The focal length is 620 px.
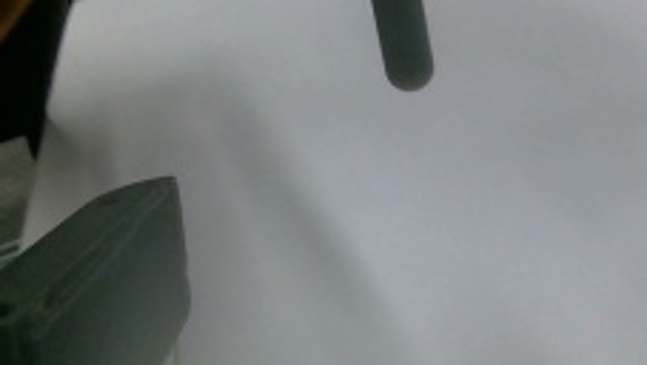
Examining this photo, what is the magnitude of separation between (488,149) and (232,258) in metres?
0.11

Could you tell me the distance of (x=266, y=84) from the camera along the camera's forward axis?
0.34 metres

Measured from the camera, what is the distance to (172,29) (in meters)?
0.42

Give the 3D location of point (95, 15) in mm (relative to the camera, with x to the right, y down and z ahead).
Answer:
(-164, -122, 472)

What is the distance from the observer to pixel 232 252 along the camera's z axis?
9.66 inches

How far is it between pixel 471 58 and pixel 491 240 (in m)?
0.13

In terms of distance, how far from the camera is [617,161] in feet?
0.76

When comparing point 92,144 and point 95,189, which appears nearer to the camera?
point 95,189

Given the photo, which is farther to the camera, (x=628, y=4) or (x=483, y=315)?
(x=628, y=4)

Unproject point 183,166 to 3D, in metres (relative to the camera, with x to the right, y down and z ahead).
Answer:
(-0.063, -0.008, 0.298)

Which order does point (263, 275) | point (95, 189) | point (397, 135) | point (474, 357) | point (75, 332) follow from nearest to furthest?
1. point (75, 332)
2. point (474, 357)
3. point (263, 275)
4. point (397, 135)
5. point (95, 189)

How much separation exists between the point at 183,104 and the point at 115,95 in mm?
49

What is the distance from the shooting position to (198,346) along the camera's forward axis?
21.5cm

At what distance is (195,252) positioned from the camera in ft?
0.82

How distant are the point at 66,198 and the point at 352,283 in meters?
0.15

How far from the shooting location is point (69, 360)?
0.223 ft

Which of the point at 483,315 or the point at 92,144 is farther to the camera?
the point at 92,144

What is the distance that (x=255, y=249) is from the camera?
244mm

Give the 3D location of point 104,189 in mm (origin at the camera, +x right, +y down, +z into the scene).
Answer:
(-98, 3, 297)

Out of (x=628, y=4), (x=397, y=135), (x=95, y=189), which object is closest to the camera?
(x=397, y=135)

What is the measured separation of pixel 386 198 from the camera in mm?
248

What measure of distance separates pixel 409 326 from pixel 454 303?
17mm

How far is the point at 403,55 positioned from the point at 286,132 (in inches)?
6.44
